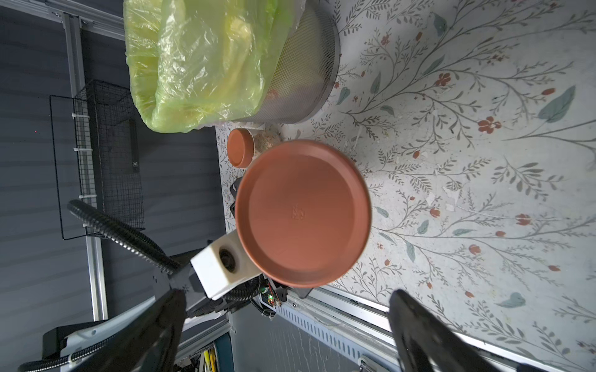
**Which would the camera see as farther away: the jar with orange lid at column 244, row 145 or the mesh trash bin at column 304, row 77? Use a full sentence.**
In terms of distance to the camera, between the jar with orange lid at column 244, row 145 and the mesh trash bin at column 304, row 77 the larger belongs to the jar with orange lid.

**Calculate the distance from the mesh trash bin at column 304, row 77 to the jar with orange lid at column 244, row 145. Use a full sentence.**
The mesh trash bin at column 304, row 77 and the jar with orange lid at column 244, row 145 are 17.7 cm apart.

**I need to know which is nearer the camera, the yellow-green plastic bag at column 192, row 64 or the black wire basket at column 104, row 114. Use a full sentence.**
Between the yellow-green plastic bag at column 192, row 64 and the black wire basket at column 104, row 114, the one closer to the camera is the yellow-green plastic bag.

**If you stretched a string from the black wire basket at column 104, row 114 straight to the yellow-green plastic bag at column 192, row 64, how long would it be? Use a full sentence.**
The distance of the black wire basket at column 104, row 114 from the yellow-green plastic bag at column 192, row 64 is about 62.1 cm.

